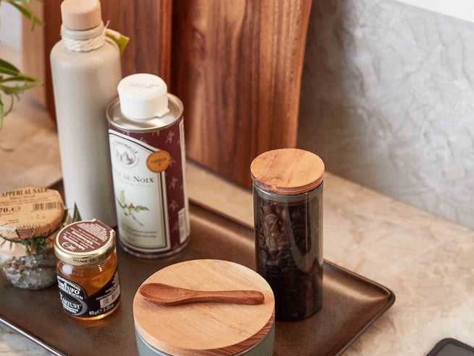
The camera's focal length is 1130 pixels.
**Question:** need width of the metal oil tin
Answer in a sentence.
**Answer:** The estimated width of the metal oil tin is 58 mm.

**Question:** need width of the glass jar at (290, 229)
Answer in a sentence.
**Answer:** The estimated width of the glass jar at (290, 229) is 50 mm.

**Question:** The length of the glass jar at (290, 229) is what? Answer in a sentence.
**Answer:** End to end, the glass jar at (290, 229) spans about 127 mm.

